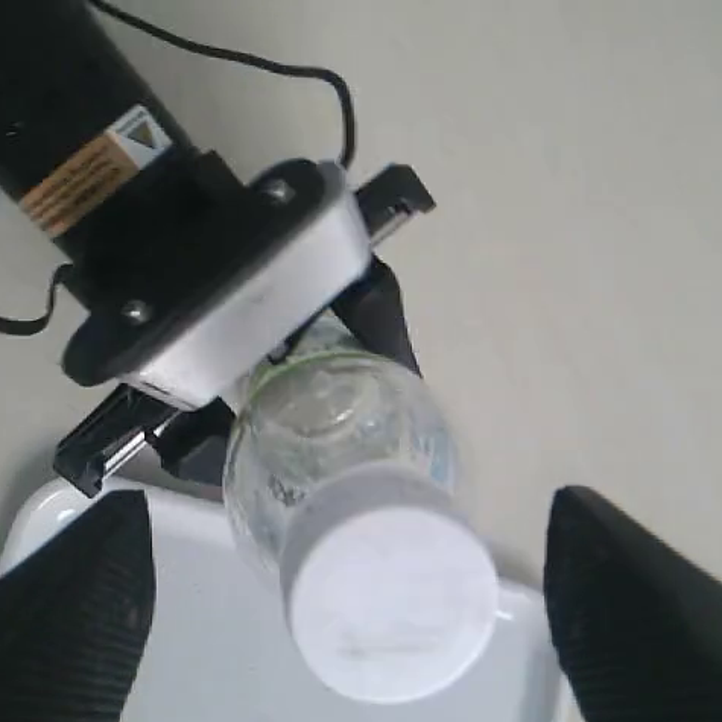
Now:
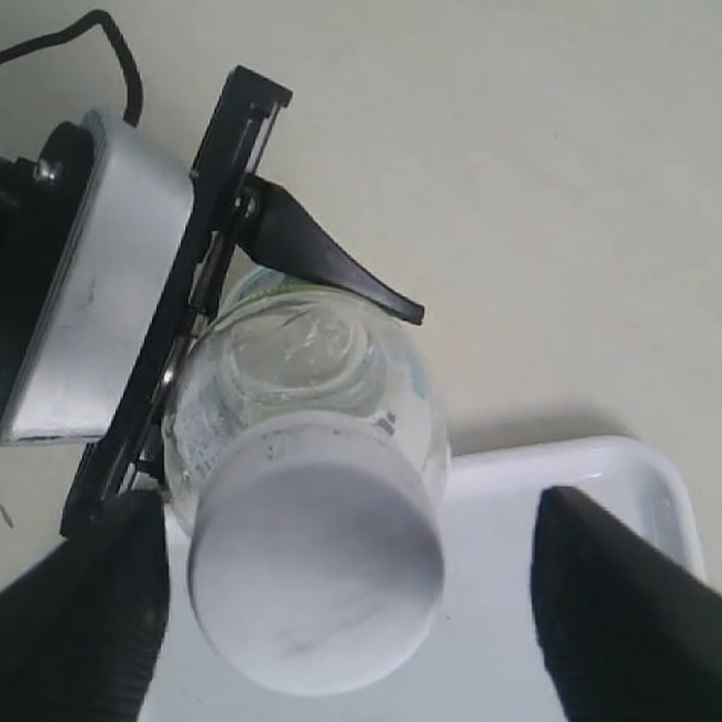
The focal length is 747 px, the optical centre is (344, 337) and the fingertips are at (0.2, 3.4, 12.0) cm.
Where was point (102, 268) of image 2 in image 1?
[281, 281]
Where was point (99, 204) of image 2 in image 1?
[308, 236]
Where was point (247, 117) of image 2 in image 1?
[388, 204]
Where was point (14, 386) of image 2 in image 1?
[151, 336]
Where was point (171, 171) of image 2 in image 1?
[359, 234]
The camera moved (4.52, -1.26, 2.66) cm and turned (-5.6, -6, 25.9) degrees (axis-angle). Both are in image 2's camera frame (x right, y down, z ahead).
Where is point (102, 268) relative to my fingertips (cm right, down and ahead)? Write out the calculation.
In image 1: (281, 281)
Lens distortion: small
Without the rotation = (281, 281) rotated by (5.6, 6, -25.9) degrees = (322, 226)
Disparity in x = 322 - 102 = 220 px
Pixels from centre = 322 - 344 = -22 px
Depth = (focal length * move right - pixels from centre * move ahead) / disparity = (747 * 4.52 - (-22) * 2.66) / 220 = (3376.44 - (-58.52)) / 220 = 3434.96 / 220 = 15.6 cm
Right of the camera = (x - centre x) * depth / focal length = (102 - 344) * 15.6 / 747 = -5.1 cm
Down from the camera = (y - centre y) * depth / focal length = (268 - 337) * 15.6 / 747 = -1.4 cm
From the fingertips = (right, down, depth) - fingertips = (-5.1, -1.4, 15.6) - (0.2, 3.4, 12.0) = (-5.3, -4.8, 3.6) cm
Between the fingers? no
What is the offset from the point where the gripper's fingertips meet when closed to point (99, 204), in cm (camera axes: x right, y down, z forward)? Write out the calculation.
In image 1: (308, 236)
Lens distortion: small
Without the rotation = (308, 236) rotated by (5.6, 6, -25.9) degrees = (326, 172)
Disparity in x = 326 - 99 = 227 px
Pixels from centre = 326 - 344 = -18 px
Depth = (focal length * move right - pixels from centre * move ahead) / disparity = (747 * 4.52 - (-18) * 2.66) / 227 = (3376.44 - (-47.88)) / 227 = 3424.32 / 227 = 15.1 cm
Right of the camera = (x - centre x) * depth / focal length = (99 - 344) * 15.1 / 747 = -5.0 cm
Down from the camera = (y - centre y) * depth / focal length = (204 - 337) * 15.1 / 747 = -2.7 cm
From the fingertips = (right, down, depth) - fingertips = (-5.0, -2.7, 15.1) - (0.2, 3.4, 12.0) = (-5.2, -6.1, 3.1) cm
Between the fingers? no
